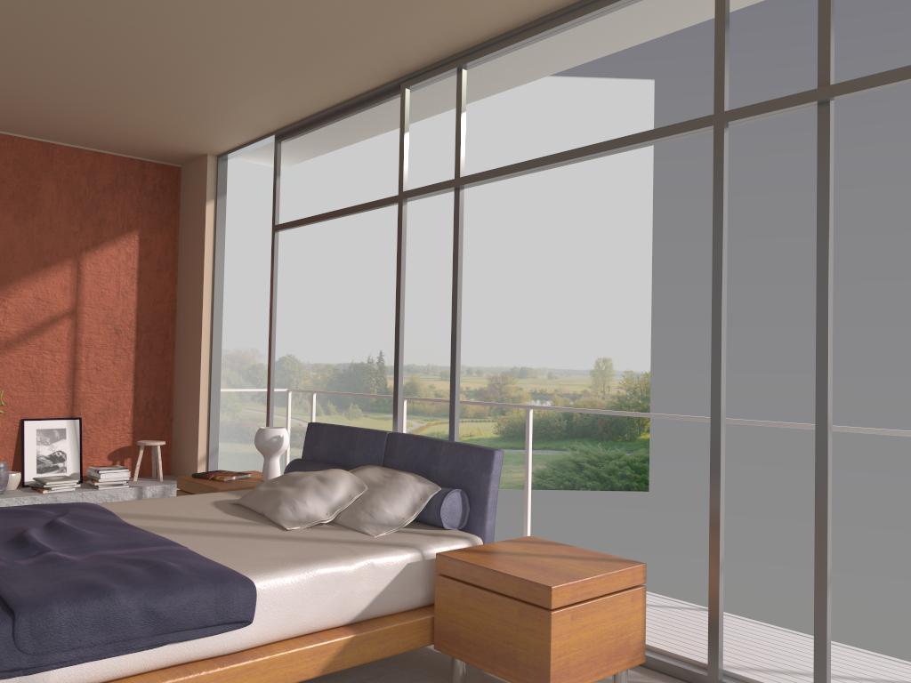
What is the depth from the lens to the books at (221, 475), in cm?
517.8
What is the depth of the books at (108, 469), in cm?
658.2
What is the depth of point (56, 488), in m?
6.33
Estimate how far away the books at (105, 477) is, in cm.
657.5
